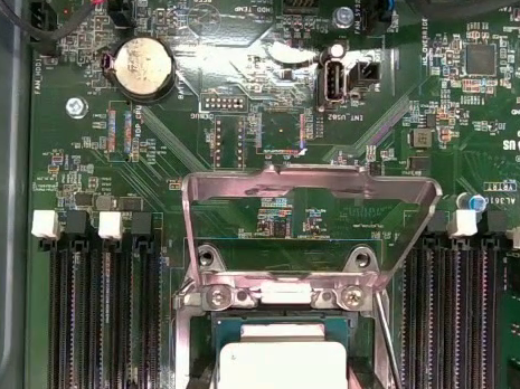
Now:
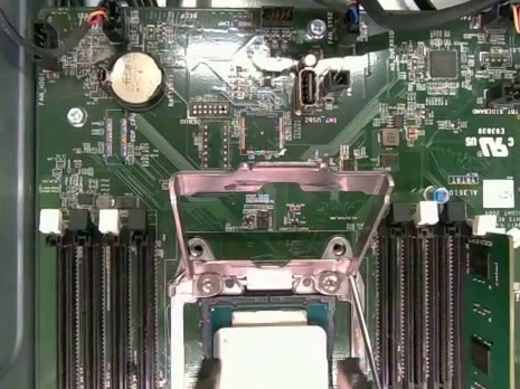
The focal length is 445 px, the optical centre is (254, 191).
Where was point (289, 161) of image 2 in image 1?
[315, 163]
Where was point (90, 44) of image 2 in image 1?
[92, 27]
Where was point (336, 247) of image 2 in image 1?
[359, 258]
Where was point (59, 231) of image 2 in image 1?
[54, 235]
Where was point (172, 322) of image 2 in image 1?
[177, 337]
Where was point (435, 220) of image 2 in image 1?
[473, 231]
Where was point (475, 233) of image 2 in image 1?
[517, 246]
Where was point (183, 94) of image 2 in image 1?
[195, 85]
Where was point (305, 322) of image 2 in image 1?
[322, 337]
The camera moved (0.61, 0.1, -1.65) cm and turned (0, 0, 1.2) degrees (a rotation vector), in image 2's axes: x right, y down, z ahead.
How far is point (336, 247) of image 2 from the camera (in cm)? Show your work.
Match in image 1: (359, 258)
Lens distortion: small
With the camera's turn undone = (359, 258) rotated by (0, 0, -1.2) degrees = (360, 256)
Disparity in x = 360 - 336 = 24 px
Pixels from centre = 360 - 254 = 106 px
Depth = (focal length × move right - pixels from centre × move ahead) / disparity = (445 × 0.61 - 106 × (-1.65)) / 24 = (271.45 - (-174.9)) / 24 = 446.35 / 24 = 18.6 cm
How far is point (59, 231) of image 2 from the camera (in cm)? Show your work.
Match in image 1: (54, 235)
Lens distortion: small
With the camera's turn undone = (54, 235) rotated by (0, 0, -1.2) degrees = (55, 239)
Disparity in y = 239 - 231 = 8 px, too small to triangulate
Depth by eye ≈ 15.7 cm
